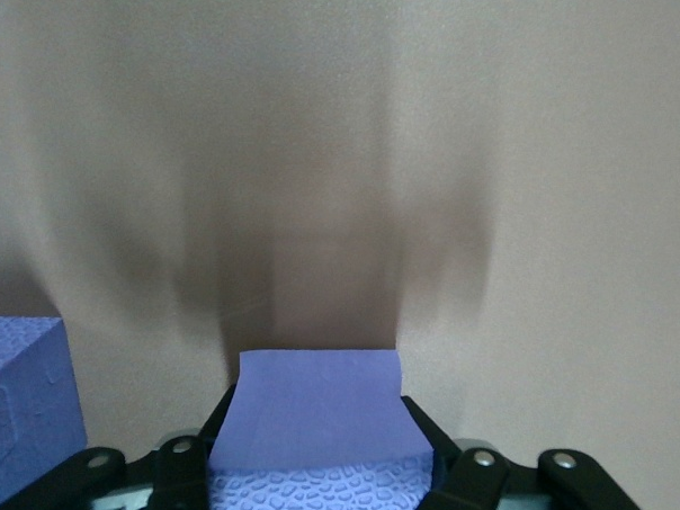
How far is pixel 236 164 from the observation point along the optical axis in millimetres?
143

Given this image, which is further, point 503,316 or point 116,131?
point 503,316

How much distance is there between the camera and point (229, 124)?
0.139 m

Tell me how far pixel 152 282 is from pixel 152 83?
0.066 meters

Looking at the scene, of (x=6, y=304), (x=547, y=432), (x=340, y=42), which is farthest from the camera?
(x=547, y=432)

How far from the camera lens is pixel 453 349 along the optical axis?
170 millimetres

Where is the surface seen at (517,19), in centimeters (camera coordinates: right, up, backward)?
(5.4, 7.2, -13.1)

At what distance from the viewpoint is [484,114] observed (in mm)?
140

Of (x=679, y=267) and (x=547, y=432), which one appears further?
(x=547, y=432)

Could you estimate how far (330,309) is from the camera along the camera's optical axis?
0.530ft

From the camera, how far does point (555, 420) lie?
7.22 inches

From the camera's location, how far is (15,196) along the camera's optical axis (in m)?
0.144

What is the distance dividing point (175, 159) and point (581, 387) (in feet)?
0.592

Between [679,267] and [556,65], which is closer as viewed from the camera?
[556,65]

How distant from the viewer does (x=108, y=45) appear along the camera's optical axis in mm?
130

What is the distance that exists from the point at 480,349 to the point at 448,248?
45 millimetres

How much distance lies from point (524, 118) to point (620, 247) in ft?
0.205

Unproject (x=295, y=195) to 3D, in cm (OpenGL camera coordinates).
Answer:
(-1.5, 2.0, -14.7)

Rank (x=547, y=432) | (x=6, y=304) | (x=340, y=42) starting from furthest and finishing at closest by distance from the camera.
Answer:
(x=547, y=432)
(x=6, y=304)
(x=340, y=42)

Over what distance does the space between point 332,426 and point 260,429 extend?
0.068 feet

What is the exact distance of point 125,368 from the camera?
167 millimetres

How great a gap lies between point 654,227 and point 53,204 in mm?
210

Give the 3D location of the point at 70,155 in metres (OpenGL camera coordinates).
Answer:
(-0.086, 0.032, -0.140)
